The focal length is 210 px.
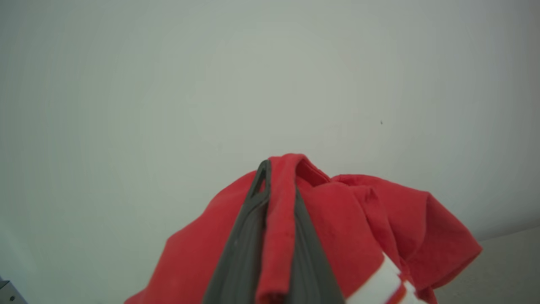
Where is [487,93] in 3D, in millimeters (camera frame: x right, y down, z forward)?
(441, -106, 386)

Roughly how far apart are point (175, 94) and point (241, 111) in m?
0.13

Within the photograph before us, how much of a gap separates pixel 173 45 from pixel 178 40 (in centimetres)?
1.3

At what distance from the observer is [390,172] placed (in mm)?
419

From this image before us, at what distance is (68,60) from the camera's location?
37.3 centimetres

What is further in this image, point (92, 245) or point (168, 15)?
point (92, 245)

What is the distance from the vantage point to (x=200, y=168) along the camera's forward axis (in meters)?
0.42

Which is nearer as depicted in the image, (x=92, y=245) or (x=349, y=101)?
(x=349, y=101)

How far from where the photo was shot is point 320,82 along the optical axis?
1.266 ft

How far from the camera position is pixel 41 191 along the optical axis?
42.7 centimetres

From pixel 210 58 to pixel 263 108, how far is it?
133 mm

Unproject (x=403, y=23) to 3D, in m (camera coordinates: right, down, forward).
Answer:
(0.250, -0.227, 0.366)

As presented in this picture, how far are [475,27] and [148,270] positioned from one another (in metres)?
0.86

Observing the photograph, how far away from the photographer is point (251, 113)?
0.40m

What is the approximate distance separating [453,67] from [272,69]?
35.0 cm

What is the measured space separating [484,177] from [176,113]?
66.5 cm

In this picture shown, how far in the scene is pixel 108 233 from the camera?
44.8 centimetres

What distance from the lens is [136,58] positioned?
0.38 meters

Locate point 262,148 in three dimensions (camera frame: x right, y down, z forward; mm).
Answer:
(-11, 5, 410)

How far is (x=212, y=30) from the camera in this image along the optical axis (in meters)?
0.37
